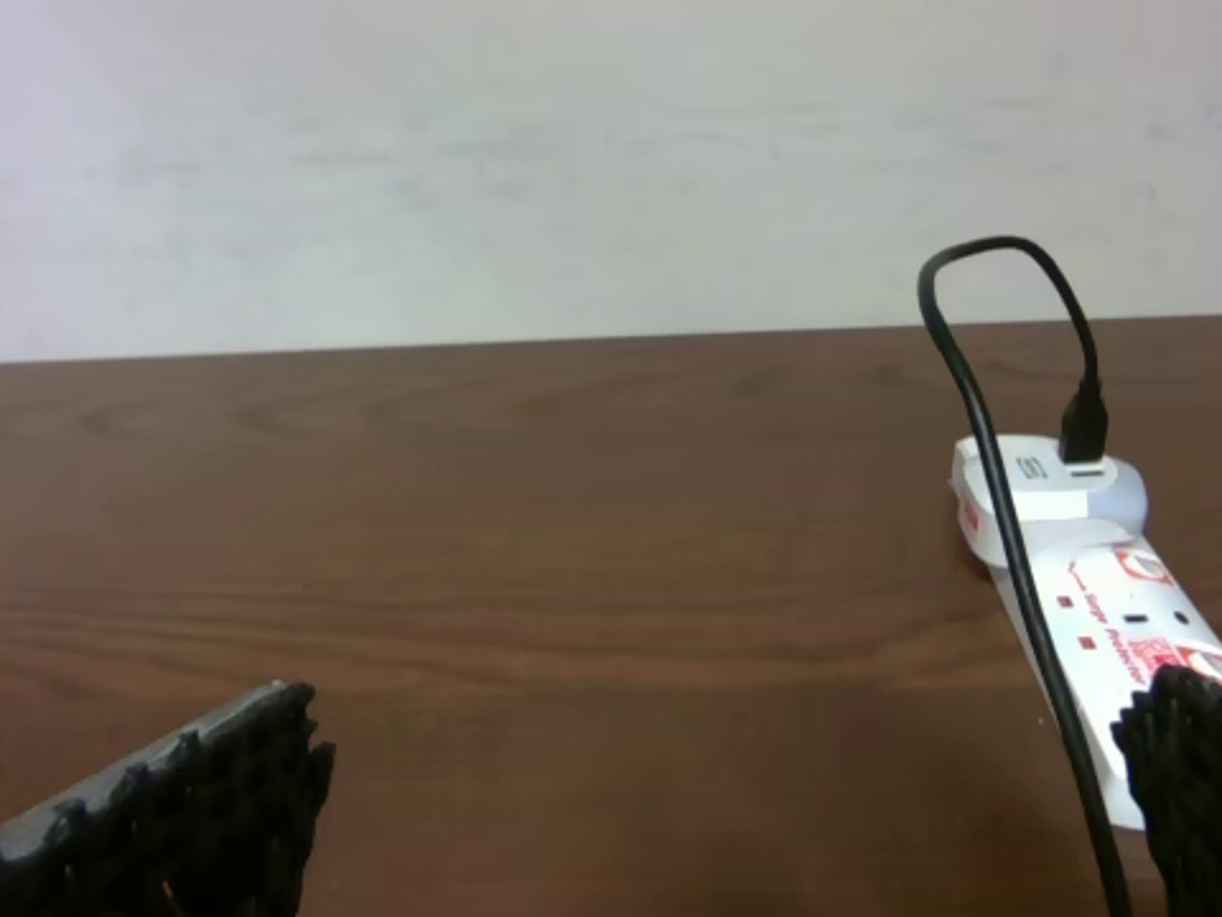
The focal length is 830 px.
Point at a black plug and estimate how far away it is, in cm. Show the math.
Pixel: (1085, 411)
Edge pixels: (1083, 383), (1083, 462)
Apparent span = 462 - 383 = 79 px
True span: about 3.2 cm
Depth = focal length * true span / apparent span = 830 * 3.2 / 79 = 33.6 cm
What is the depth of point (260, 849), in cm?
8.1
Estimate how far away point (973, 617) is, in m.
0.343
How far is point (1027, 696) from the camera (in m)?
0.305
